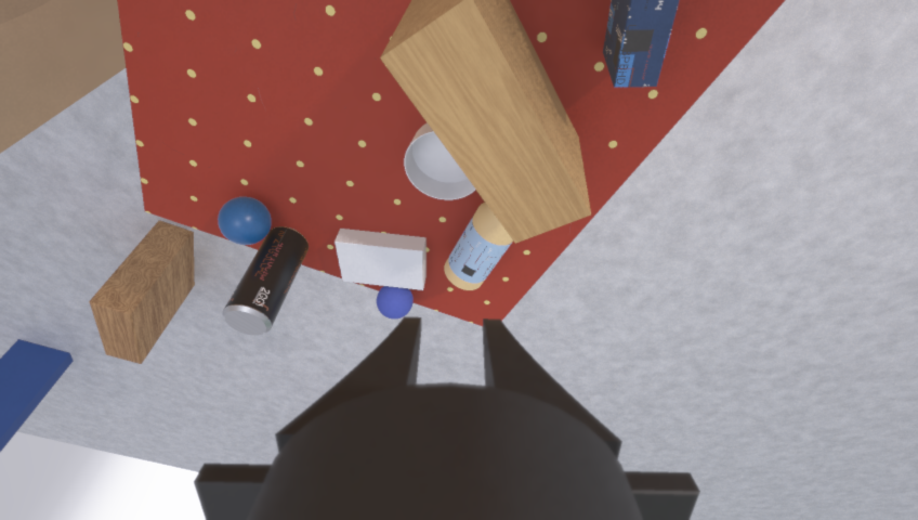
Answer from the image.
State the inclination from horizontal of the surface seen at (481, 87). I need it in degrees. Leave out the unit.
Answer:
0
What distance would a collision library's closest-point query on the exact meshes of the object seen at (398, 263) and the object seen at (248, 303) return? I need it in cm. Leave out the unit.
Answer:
4.5
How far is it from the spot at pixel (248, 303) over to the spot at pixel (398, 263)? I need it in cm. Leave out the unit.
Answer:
17.5
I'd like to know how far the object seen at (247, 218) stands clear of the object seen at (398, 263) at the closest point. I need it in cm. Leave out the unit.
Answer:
7.7
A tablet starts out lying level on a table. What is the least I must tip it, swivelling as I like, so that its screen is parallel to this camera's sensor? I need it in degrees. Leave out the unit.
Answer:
46
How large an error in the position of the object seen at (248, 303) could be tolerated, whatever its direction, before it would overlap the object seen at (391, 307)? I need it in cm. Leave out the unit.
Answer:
10.6
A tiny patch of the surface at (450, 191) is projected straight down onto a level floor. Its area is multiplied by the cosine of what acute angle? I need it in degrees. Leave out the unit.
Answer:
84
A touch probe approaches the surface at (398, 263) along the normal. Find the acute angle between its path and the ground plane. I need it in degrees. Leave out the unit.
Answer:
90
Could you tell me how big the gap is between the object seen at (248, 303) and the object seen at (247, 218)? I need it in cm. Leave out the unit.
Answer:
0.6
